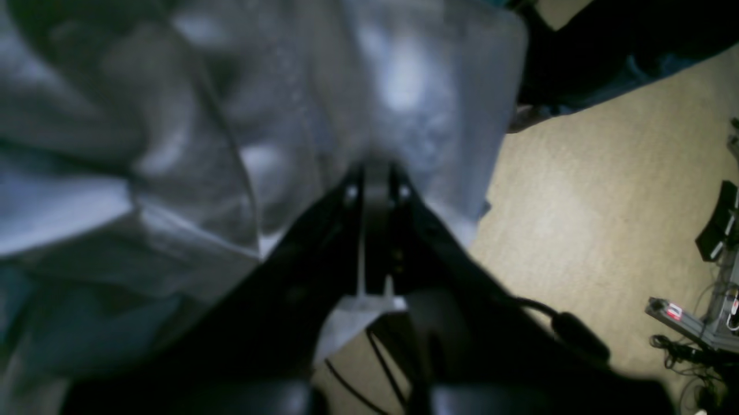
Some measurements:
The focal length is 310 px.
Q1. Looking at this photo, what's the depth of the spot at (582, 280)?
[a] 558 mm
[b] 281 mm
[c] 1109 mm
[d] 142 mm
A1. c

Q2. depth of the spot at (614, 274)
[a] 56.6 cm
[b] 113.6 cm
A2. b

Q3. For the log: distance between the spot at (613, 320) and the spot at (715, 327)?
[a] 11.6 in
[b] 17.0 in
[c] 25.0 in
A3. b

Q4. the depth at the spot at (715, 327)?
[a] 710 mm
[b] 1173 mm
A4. b

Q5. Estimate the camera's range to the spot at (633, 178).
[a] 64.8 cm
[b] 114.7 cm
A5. b

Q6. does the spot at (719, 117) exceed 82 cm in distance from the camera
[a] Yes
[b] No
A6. a

